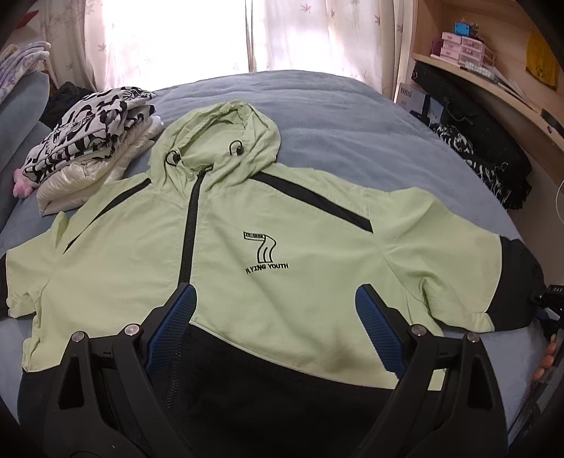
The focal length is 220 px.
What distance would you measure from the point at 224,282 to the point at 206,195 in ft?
0.528

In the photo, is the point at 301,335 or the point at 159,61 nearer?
the point at 301,335

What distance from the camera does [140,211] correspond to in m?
0.315

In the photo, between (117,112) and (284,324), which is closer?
(284,324)

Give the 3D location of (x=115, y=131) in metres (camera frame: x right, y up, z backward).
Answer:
(-0.334, 0.192, -0.323)

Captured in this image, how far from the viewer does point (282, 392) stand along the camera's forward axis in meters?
0.162

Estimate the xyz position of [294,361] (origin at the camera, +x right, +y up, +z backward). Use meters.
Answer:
(0.016, -0.136, -0.187)

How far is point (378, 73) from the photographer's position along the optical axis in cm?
109.1

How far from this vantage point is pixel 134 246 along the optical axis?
27.1 centimetres

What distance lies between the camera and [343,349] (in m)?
0.195

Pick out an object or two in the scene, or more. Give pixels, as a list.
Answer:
- light green hooded jacket (247,247)
- blue bed (335,116)

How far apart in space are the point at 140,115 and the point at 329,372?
0.583m

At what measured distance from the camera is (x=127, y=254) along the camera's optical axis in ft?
0.852

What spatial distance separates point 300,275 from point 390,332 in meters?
0.182

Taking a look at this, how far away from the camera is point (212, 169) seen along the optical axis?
0.365 m

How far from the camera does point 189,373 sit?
0.166 m

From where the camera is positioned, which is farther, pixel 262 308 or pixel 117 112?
pixel 117 112

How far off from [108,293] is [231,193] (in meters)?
0.244
